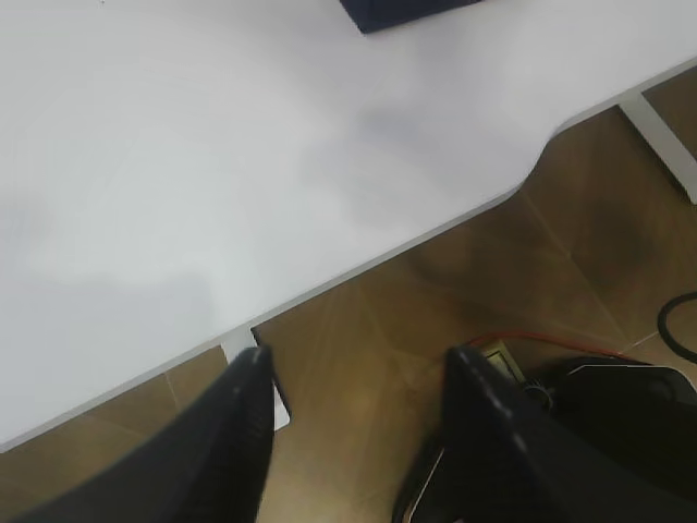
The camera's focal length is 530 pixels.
| farther from camera (the spot at pixel [647, 73] vs the spot at pixel [383, 452]) | spot at pixel [383, 452] |
| the floor at [436, 284] depth estimate (m) | 1.085 |
| estimated 3D distance, the spot at pixel [406, 174] to the floor at [436, 284] (m) | 0.772 |
| the spot at pixel [190, 379] distance to camera (m) | 1.021 |
| farther from camera (the spot at pixel [406, 174] vs the spot at pixel [548, 291]) | spot at pixel [548, 291] |
